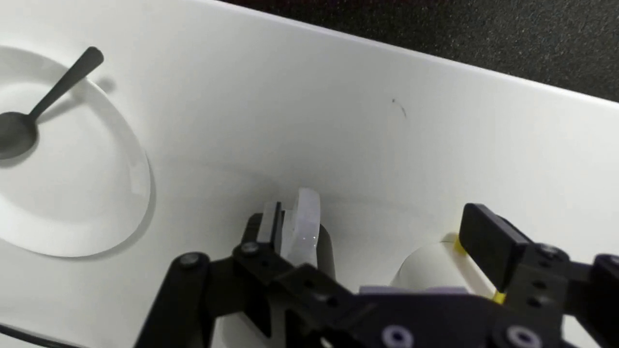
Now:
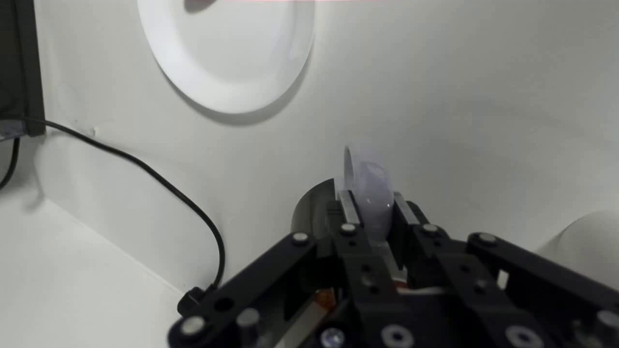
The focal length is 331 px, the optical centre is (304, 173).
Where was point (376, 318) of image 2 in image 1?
on the gripper
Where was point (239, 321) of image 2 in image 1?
on the gripper
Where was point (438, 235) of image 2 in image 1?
on the gripper
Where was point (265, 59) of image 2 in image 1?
[108, 195]
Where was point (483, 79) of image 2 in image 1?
[307, 176]
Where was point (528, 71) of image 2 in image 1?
[336, 165]
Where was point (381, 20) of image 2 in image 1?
[209, 146]
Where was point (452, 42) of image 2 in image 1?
[274, 154]
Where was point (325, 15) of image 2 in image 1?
[156, 149]
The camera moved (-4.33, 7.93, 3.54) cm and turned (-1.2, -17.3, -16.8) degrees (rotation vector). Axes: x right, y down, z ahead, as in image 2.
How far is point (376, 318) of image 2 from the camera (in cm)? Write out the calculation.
Match in image 1: it moves with the camera, so can't triangulate
Depth by eye ≈ 7.6 cm
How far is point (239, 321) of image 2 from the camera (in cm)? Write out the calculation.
Match in image 1: it moves with the camera, so can't triangulate
Depth by eye ≈ 8.4 cm
